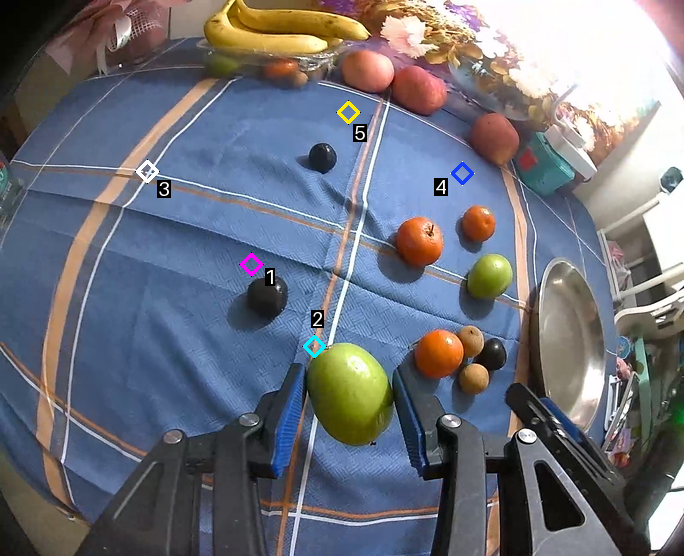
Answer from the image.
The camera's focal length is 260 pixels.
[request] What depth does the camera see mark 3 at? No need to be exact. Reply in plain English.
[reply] The distance from the camera to mark 3 is 7 inches.
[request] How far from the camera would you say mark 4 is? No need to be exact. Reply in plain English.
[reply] The depth of mark 4 is 11 inches.
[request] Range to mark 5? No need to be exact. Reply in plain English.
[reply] The distance from the camera to mark 5 is 10 inches.
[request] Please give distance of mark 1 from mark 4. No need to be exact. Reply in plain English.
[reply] The real-world distance between mark 1 and mark 4 is approximately 10 inches.
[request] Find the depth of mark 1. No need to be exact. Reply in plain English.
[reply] The camera sees mark 1 at a depth of 7 inches.
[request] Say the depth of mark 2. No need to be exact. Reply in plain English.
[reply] Seen from the camera, mark 2 lies at a depth of 7 inches.
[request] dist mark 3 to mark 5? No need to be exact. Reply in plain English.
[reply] The segment joining mark 3 and mark 5 has a length of 9 inches.
